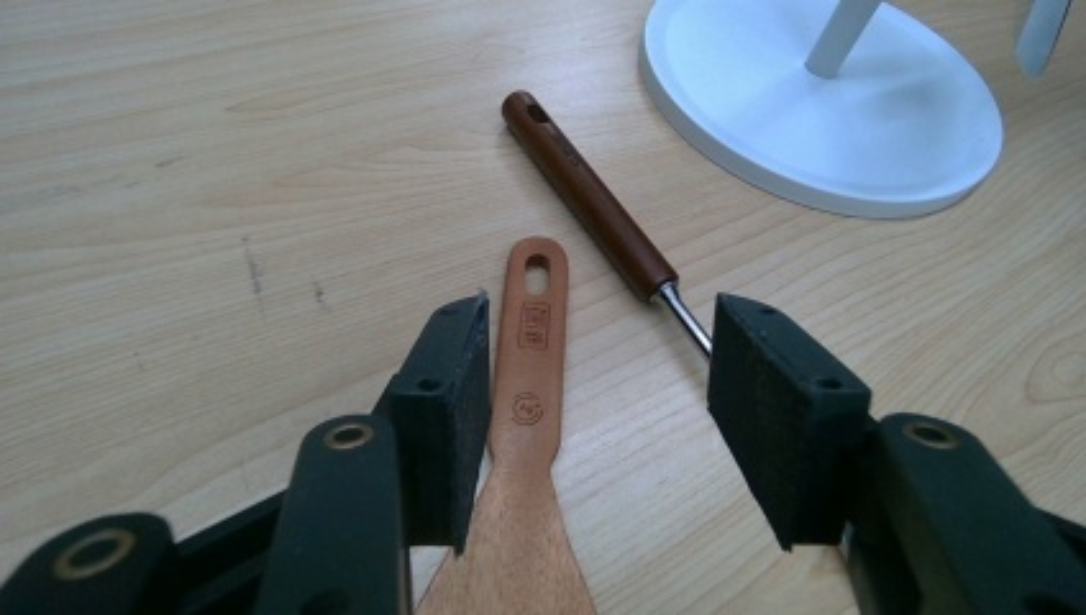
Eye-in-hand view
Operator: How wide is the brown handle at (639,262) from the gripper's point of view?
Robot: 1.8 centimeters
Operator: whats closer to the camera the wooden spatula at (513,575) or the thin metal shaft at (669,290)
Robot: The wooden spatula
